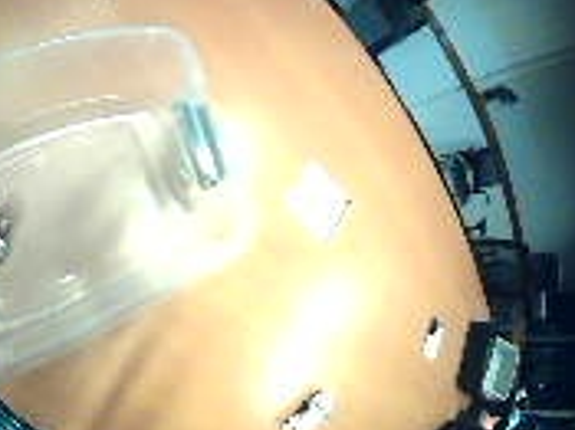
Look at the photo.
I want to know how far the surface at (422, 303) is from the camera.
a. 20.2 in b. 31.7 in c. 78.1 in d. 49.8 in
b
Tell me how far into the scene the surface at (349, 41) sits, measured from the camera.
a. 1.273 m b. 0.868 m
b
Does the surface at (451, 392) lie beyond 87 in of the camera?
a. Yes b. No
b
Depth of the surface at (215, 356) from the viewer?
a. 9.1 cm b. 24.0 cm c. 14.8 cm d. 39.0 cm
d
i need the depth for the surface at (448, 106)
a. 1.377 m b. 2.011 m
b
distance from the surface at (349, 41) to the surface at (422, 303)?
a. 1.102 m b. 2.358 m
a
